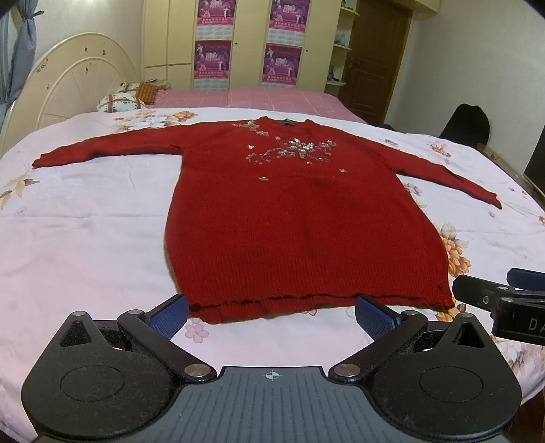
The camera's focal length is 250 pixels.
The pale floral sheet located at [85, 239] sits 0.269 meters from the camera.
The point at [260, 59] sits 2.239 meters from the camera.
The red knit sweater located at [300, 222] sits 0.337 meters from the camera.
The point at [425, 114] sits 2.569 meters from the camera.
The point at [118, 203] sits 0.328 meters from the camera.
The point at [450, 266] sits 0.328 meters from the camera.
